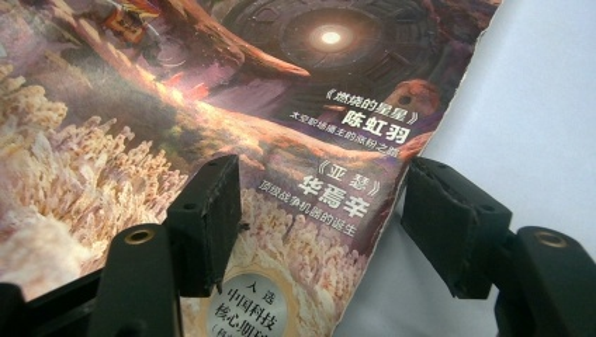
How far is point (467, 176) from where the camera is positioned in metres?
0.113

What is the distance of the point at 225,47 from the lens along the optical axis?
13.1 cm

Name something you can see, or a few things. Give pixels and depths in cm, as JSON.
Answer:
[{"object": "cover", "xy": [211, 84], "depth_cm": 11.9}]

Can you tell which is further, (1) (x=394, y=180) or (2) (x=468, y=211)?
(1) (x=394, y=180)

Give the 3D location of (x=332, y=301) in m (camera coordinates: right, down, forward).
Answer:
(0.009, 0.033, 0.075)

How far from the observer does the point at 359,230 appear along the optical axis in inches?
3.27

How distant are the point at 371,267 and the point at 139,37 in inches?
5.42

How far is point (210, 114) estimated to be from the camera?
109 millimetres

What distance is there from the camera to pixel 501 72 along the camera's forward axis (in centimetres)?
13.8

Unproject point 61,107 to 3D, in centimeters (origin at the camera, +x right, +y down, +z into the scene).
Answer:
(-9.5, -2.4, 12.1)

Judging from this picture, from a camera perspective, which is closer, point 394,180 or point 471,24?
point 394,180

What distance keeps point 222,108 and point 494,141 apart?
0.106m

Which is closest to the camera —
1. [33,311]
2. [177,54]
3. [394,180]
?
[33,311]

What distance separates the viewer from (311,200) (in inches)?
3.68

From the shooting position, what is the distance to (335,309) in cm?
7.6

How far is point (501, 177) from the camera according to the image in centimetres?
11.2

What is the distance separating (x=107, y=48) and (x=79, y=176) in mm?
67

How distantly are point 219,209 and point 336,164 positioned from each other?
43 mm
